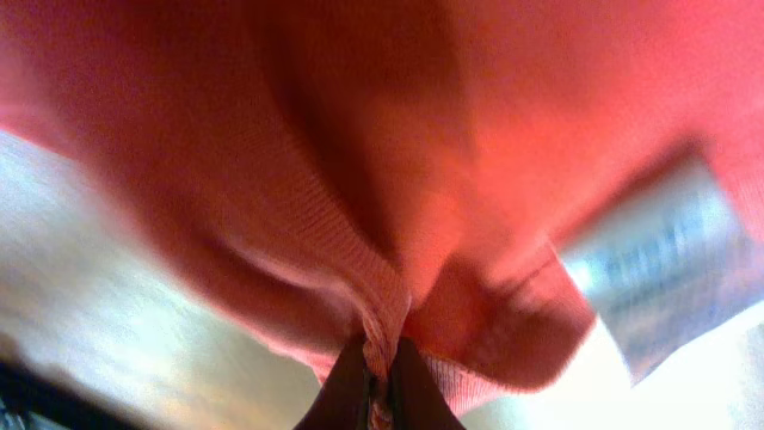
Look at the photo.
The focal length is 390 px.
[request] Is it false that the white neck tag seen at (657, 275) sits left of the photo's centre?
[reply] yes
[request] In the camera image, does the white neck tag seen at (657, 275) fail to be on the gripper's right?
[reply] no
